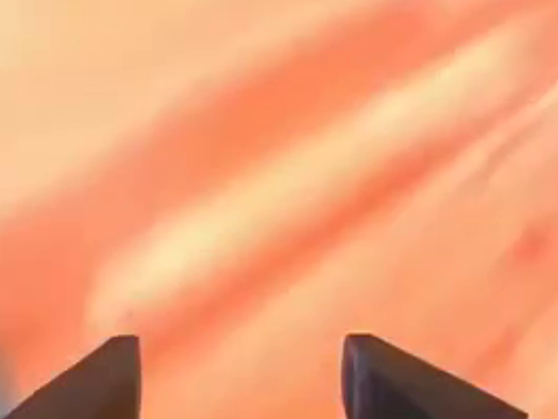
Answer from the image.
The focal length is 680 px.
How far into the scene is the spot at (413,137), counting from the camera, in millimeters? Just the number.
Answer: 340
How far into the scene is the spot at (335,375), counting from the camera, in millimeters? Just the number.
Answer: 297
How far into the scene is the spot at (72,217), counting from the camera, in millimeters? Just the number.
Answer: 245
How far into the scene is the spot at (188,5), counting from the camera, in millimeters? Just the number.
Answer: 285
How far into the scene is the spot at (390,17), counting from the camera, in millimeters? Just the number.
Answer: 344
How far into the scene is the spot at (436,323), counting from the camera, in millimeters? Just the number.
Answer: 332
